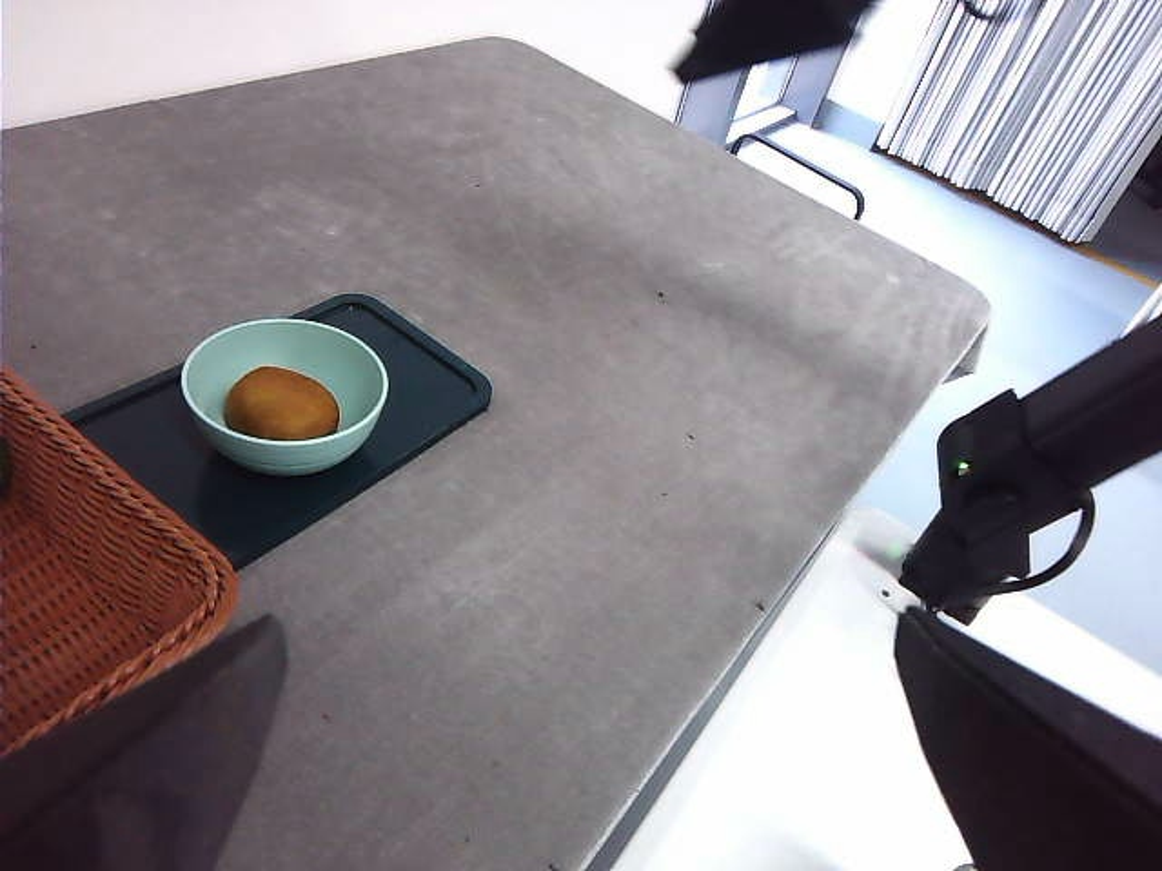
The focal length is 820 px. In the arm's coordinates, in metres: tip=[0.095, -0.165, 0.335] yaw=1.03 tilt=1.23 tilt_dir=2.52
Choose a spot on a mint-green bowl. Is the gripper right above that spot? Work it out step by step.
Mint-green bowl: at (291, 456)
Where the gripper would land: below the picture
Gap right in the picture ~ -0.132 m
Gap up in the picture ~ 0.295 m
Picture right, in the arm's axes = (cos(yaw), sin(yaw)) = (cos(1.03), sin(1.03)) = (0.515, 0.857)
Picture up, in the arm's axes = (-sin(yaw), cos(yaw)) = (-0.857, 0.515)
Move = gap right * picture right + gap up * picture up = -0.132 * (0.515, 0.857) + 0.295 * (-0.857, 0.515) = (-0.321, 0.039) m
New position = tip + move = (0.095, -0.165) + (-0.321, 0.039) = (-0.226, -0.126) m
Length of the move = sqrt((-0.321)**2 + 0.039**2) = 0.323 m
Lined up (within 0.02 m)? 0.323 >= 0.02, so no
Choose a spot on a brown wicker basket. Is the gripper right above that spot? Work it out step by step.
Brown wicker basket: at (91, 565)
Where the gripper would land: below the picture
Gap right in the picture ~ -0.215 m
Gap up in the picture ~ 0.218 m
Picture right, in the arm's axes = (cos(yaw), sin(yaw)) = (cos(1.03), sin(1.03)) = (0.515, 0.857)
Picture up, in the arm's axes = (-sin(yaw), cos(yaw)) = (-0.857, 0.515)
Move = gap right * picture right + gap up * picture up = -0.215 * (0.515, 0.857) + 0.218 * (-0.857, 0.515) = (-0.298, -0.072) m
New position = tip + move = (0.095, -0.165) + (-0.298, -0.072) = (-0.203, -0.237) m
Length of the move = sqrt((-0.298)**2 + (-0.072)**2) = 0.307 m
Lined up (within 0.02 m)? 0.307 >= 0.02, so no
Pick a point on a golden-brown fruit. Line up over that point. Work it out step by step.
Golden-brown fruit: at (284, 403)
Where the gripper would land: below the picture
Gap right in the picture ~ -0.146 m
Gap up in the picture ~ 0.333 m
Picture right, in the arm's axes = (cos(yaw), sin(yaw)) = (cos(1.03), sin(1.03)) = (0.515, 0.857)
Picture up, in the arm's axes = (-sin(yaw), cos(yaw)) = (-0.857, 0.515)
Move = gap right * picture right + gap up * picture up = -0.146 * (0.515, 0.857) + 0.333 * (-0.857, 0.515) = (-0.361, 0.046) m
New position = tip + move = (0.095, -0.165) + (-0.361, 0.046) = (-0.266, -0.119) m
Length of the move = sqrt((-0.361)**2 + 0.046**2) = 0.364 m
Already lined up (within 0.02 m)? 0.364 >= 0.02, so no
